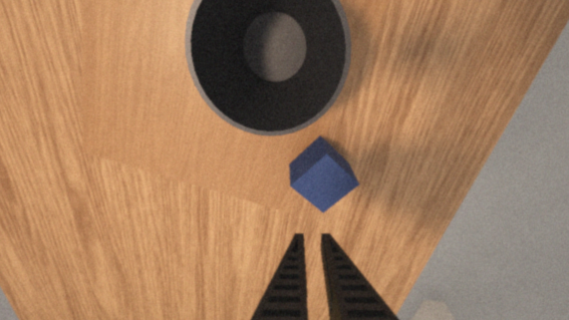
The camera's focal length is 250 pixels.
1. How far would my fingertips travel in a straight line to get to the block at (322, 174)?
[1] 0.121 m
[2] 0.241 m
1
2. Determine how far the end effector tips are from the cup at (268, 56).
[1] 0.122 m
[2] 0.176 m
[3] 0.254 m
2
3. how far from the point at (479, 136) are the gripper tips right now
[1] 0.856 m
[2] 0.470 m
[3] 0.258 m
3
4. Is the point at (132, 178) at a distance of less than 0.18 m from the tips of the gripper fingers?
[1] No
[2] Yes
1
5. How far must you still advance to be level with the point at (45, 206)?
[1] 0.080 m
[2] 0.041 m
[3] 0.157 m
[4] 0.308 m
3
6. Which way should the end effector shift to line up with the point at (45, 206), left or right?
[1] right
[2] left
2
